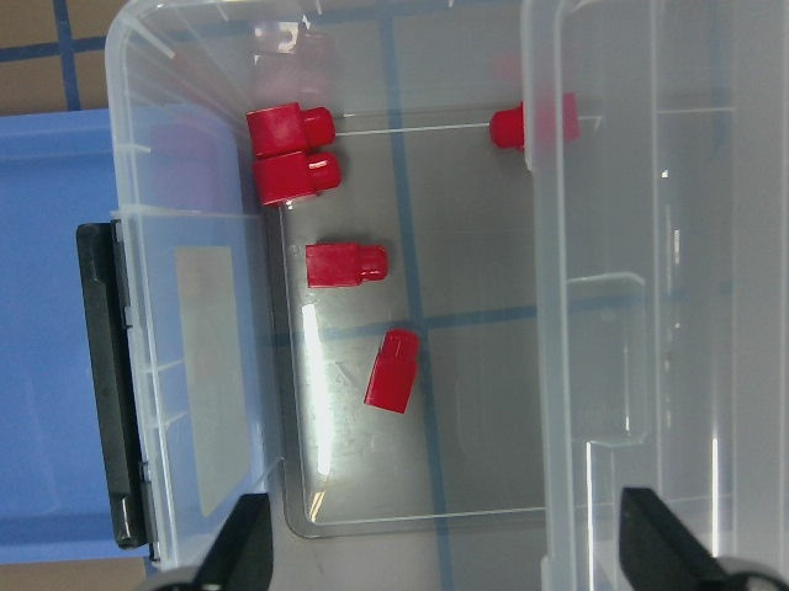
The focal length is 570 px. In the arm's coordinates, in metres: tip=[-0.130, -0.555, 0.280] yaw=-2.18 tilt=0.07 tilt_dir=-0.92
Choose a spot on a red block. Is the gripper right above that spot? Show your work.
Red block: pixel (392, 376)
Where the gripper would land: (411, 359)
Gap right in the picture: about -0.013 m
Gap up in the picture: about -0.011 m
Picture right, in the arm's axes = (cos(yaw), sin(yaw)) = (cos(-2.18), sin(-2.18)) = (-0.572, -0.820)
Picture up, in the arm's axes = (-sin(yaw), cos(yaw)) = (0.820, -0.572)
Move = gap right * picture right + gap up * picture up = -0.013 * (-0.572, -0.820) + (-0.011) * (0.820, -0.572) = (-0.002, 0.017) m
Target = tip + move = (-0.130, -0.555) + (-0.002, 0.017) = (-0.132, -0.538) m
Length of the move = sqrt((-0.002)^2 + 0.017^2) = 0.017 m
Lined up (within 0.02 m)? 0.017 < 0.02, so yes
